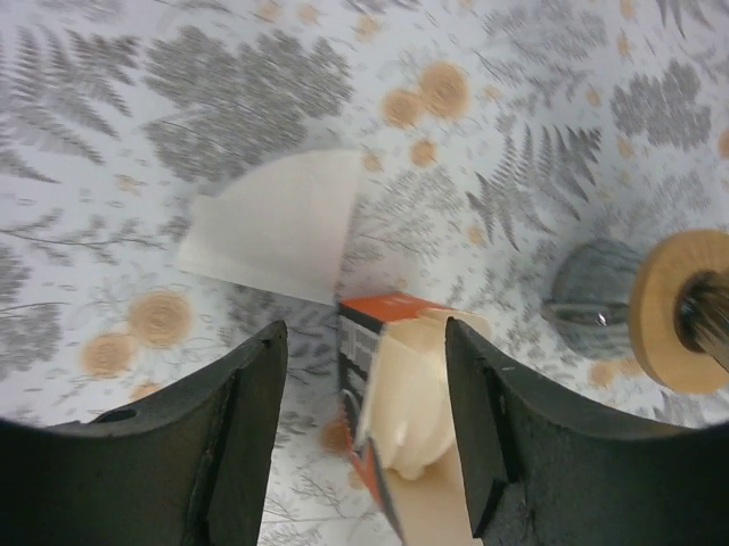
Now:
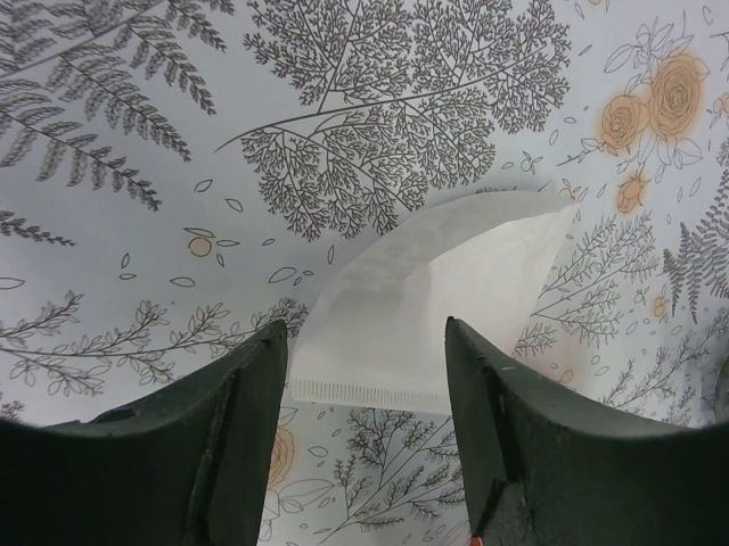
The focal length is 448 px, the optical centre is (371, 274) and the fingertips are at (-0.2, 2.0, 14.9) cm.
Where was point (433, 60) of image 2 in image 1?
[254, 81]
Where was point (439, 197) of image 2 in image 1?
[270, 157]
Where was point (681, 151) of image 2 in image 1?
[461, 125]
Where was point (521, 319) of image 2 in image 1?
[344, 237]
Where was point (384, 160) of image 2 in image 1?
[231, 137]
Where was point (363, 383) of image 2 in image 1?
[234, 272]
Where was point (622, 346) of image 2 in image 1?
[447, 264]
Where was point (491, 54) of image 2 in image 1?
[293, 75]
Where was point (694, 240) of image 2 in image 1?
[493, 185]
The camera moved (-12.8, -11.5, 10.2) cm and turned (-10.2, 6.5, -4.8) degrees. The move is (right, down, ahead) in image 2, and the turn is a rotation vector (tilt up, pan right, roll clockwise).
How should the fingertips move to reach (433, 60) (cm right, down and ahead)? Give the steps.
Same point in image 1: (254, 81)
Lens distortion: small
With the camera's turn undone = (254, 81) rotated by (10.2, -6.5, 4.8) degrees = (205, -46)
Parallax in x = 205 - 433 = -228 px
Pixels from centre = 205 - 371 = -166 px
Depth = (focal length * move right - pixels from centre * move ahead) / parallax = (448 * (-12.8) - (-166) * 10.2) / (-228) = (-5734.4 - (-1693.2)) / (-228) = -4041.2 / (-228) = 17.7 cm
Right of the camera = (x - centre x) * depth / focal length = (433 - 371) * 17.7 / 448 = 2.4 cm
Down from the camera = (y - centre y) * depth / focal length = (60 - 274) * 17.7 / 448 = -8.5 cm
Offset = (right, down, depth) - fingertips = (2.4, -8.5, 17.7) - (-0.2, 2.0, 14.9) = (2.6, -10.5, 2.8) cm
Between the fingers? no
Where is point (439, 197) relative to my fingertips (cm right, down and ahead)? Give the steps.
Same point in image 1: (270, 157)
Lens distortion: small
With the camera's turn undone = (270, 157) rotated by (10.2, -6.5, 4.8) degrees = (221, 50)
Parallax in x = 221 - 439 = -218 px
Pixels from centre = 221 - 371 = -150 px
Depth = (focal length * move right - pixels from centre * move ahead) / parallax = (448 * (-12.8) - (-150) * 10.2) / (-218) = (-5734.4 - (-1530)) / (-218) = -4204.4 / (-218) = 19.3 cm
Right of the camera = (x - centre x) * depth / focal length = (439 - 371) * 19.3 / 448 = 2.9 cm
Down from the camera = (y - centre y) * depth / focal length = (197 - 274) * 19.3 / 448 = -3.3 cm
Offset = (right, down, depth) - fingertips = (2.9, -3.3, 19.3) - (-0.2, 2.0, 14.9) = (3.1, -5.3, 4.4) cm
Between the fingers? no
